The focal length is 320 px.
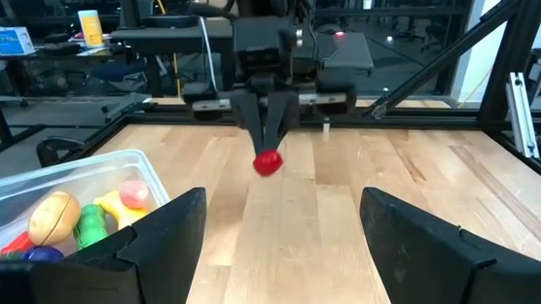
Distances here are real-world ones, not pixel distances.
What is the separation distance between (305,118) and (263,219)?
0.997 feet

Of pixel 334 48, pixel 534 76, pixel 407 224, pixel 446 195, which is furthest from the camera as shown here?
pixel 534 76

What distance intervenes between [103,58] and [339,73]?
171.8 cm

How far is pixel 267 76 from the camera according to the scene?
1.089 feet

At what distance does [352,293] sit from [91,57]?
6.070ft

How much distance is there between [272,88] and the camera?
1.099 feet

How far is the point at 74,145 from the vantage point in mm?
508

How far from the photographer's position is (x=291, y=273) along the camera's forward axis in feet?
1.02

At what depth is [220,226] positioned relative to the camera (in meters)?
0.37

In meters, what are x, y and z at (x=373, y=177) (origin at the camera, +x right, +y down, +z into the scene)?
(0.150, 0.037, 0.469)

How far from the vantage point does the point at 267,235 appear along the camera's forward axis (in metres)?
0.36

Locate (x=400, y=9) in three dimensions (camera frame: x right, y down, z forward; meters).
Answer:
(1.324, -1.463, 3.241)

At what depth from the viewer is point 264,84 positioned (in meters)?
0.33

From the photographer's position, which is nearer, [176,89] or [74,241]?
[74,241]

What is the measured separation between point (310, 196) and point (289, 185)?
38mm

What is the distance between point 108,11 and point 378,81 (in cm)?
287.1

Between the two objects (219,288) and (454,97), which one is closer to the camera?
(219,288)

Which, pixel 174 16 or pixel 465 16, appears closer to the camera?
pixel 174 16

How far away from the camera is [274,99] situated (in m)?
0.33

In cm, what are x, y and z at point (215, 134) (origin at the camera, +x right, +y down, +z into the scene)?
(-10.6, -3.4, 60.4)

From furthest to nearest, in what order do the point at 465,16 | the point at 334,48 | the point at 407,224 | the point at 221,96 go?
the point at 465,16 → the point at 334,48 → the point at 221,96 → the point at 407,224

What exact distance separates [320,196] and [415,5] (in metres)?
3.46

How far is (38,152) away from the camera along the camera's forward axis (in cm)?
50.1
